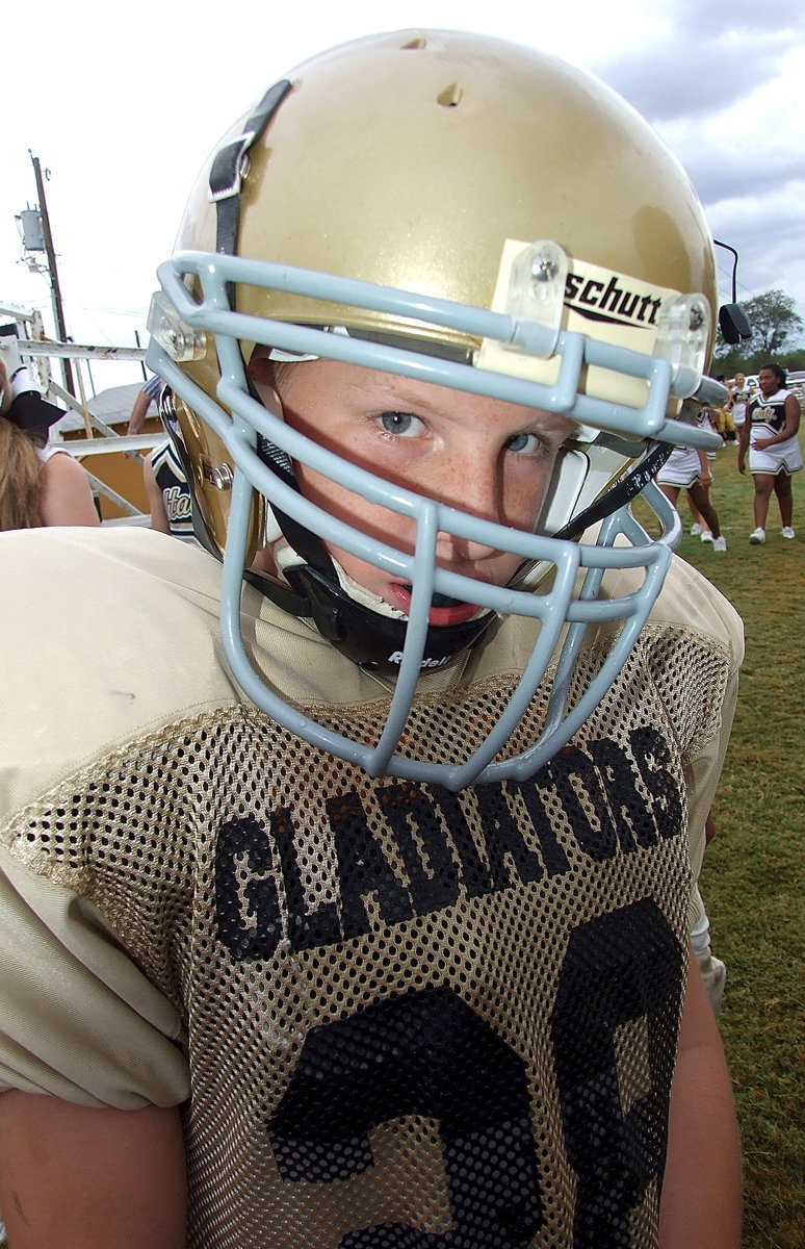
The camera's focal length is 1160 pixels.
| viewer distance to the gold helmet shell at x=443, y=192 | 19 in |
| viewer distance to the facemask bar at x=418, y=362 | 18 in |
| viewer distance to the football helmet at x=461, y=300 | 19 in |
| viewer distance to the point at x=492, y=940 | 20 in |
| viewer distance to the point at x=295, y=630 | 22 in |
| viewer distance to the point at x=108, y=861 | 18 in |
